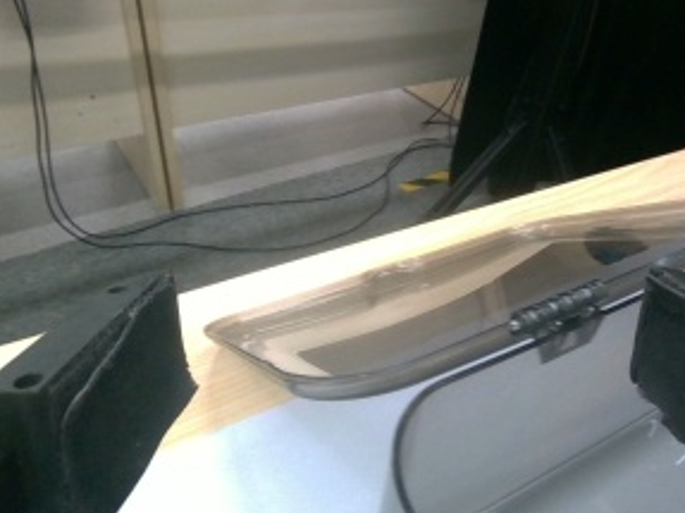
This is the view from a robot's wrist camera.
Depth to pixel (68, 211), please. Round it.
1.4 m

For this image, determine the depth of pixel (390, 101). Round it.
2.1 m

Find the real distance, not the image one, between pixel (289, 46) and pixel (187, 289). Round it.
0.7 m

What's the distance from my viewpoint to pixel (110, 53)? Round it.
1.1 m

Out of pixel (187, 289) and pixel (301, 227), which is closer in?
Pixel (187, 289)

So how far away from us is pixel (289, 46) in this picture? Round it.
1.3 m

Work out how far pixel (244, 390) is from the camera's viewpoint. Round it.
0.2 m

